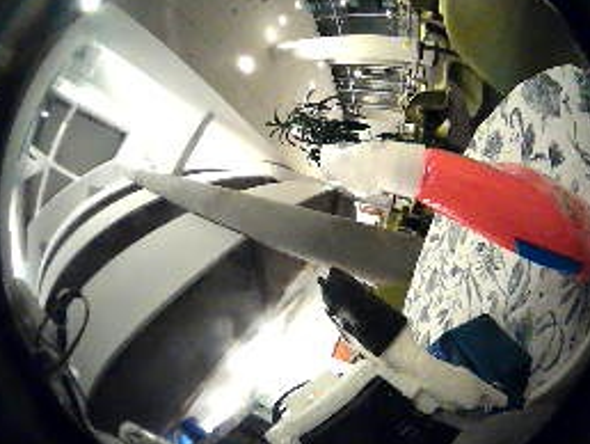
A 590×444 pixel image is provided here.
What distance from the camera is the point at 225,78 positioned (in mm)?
2868

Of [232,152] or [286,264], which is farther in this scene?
[232,152]

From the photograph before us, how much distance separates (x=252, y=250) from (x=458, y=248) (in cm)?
233.4

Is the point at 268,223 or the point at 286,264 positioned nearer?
the point at 268,223

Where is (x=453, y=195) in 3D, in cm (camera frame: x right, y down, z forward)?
(7.6, -1.1, 6.3)

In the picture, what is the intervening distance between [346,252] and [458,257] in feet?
4.748

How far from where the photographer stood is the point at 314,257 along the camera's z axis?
193.8cm

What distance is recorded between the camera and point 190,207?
2.831m

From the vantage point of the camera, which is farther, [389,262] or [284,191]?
[284,191]

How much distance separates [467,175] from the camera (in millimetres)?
56

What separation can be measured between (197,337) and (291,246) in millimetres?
1685

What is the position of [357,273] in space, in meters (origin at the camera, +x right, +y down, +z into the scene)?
(0.649, 0.549, 1.725)

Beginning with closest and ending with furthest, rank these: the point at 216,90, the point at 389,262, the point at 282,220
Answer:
the point at 389,262 < the point at 282,220 < the point at 216,90

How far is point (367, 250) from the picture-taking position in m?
1.649

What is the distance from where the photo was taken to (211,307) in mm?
1943

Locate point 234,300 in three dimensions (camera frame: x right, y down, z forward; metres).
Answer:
(-0.862, 1.114, 2.301)

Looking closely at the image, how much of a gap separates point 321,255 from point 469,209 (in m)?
1.867

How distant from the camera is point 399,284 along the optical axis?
128.3 cm

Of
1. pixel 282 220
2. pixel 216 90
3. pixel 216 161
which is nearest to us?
pixel 282 220

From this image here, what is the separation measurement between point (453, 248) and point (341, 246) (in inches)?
55.99

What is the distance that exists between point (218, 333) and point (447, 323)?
8.827 feet

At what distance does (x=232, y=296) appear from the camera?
2.240 m

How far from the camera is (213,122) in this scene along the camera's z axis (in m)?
4.002
